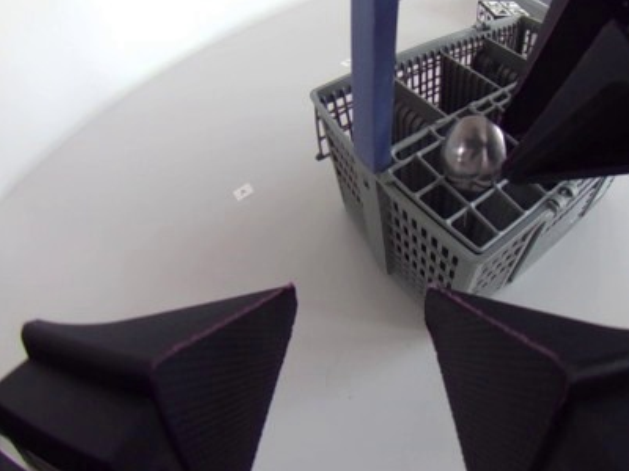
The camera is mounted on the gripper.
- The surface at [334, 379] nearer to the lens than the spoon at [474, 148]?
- No.
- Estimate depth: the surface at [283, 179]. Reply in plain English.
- The surface at [283, 179] lies at roughly 33.9 centimeters from the camera.
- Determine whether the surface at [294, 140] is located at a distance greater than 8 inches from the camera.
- Yes.
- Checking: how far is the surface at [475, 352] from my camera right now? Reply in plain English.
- In camera coordinates, the surface at [475, 352] has a depth of 6.7 centimeters.
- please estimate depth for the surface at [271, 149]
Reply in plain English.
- The distance between the lens and the surface at [271, 149] is 36.7 centimeters.
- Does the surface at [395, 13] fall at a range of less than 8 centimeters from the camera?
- No.
